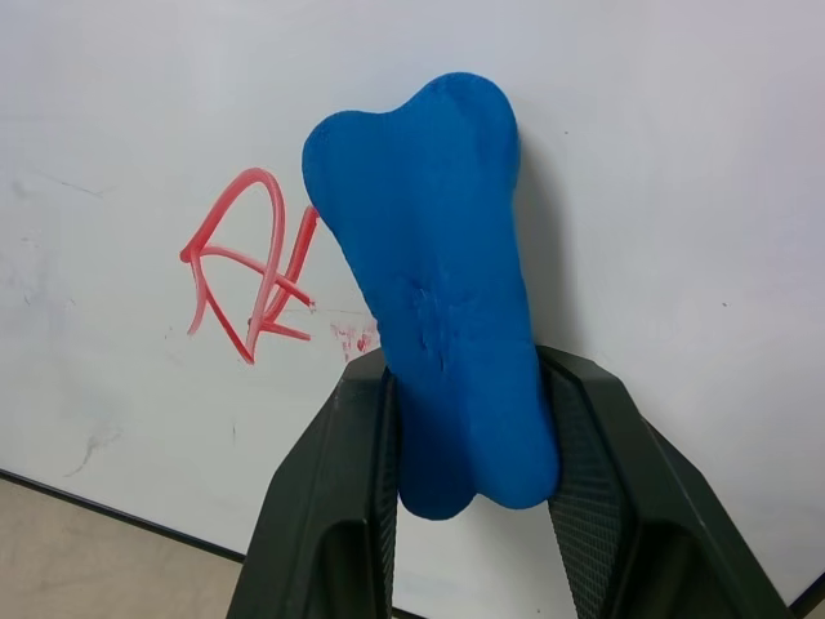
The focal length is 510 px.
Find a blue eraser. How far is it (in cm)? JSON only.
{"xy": [410, 183], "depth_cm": 8.1}
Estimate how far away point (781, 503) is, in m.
0.113
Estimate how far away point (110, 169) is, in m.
0.117
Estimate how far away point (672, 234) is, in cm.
9.7
